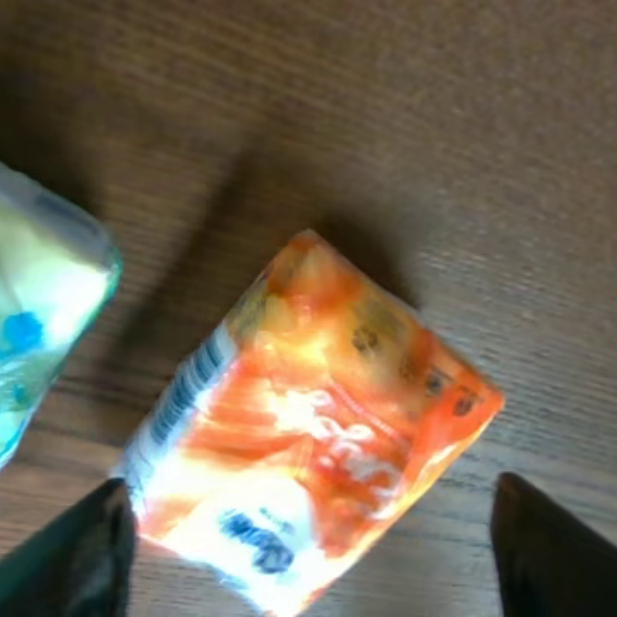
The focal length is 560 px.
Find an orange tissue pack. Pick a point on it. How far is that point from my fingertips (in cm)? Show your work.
Where the fingertips would meet: at (311, 506), depth ≈ 9.5 cm
Orange tissue pack: at (312, 420), depth ≈ 11.0 cm
Forward = object depth − fingertip depth = 11.0 − 9.5 = 1.5 cm
Right of the fingertips ≈ 0.0 cm
Down from the fingertips ≈ -1.2 cm
Total distance = √(forward² + right² + down²) = √(1.5² + 0.0² + (-1.2)²) = 1.9 cm
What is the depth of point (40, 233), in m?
0.088
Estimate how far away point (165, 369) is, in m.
0.130
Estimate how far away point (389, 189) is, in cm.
12.6
